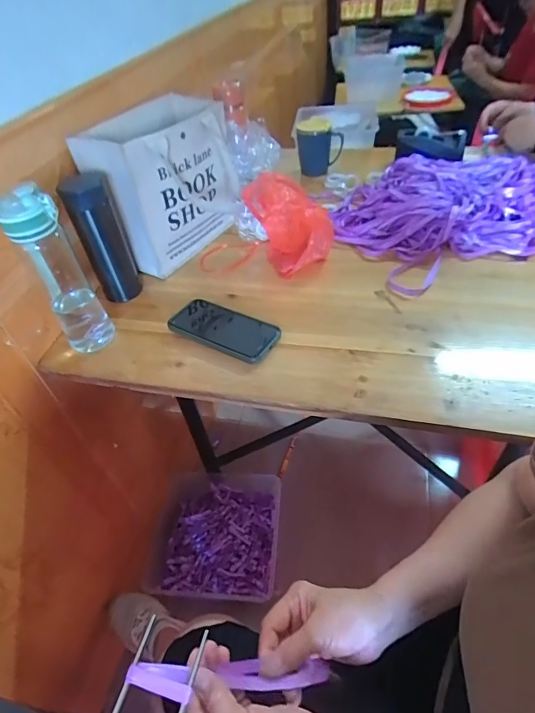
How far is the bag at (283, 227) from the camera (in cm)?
69.4
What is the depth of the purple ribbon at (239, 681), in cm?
34.2
